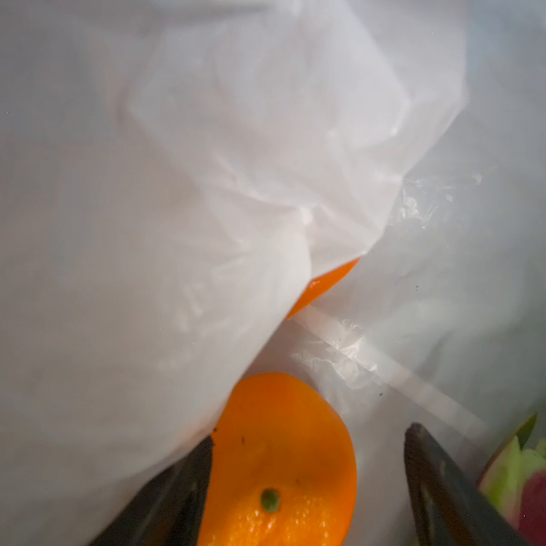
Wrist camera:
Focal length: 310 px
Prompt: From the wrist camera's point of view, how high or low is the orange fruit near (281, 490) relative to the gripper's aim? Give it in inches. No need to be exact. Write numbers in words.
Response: down by one inch

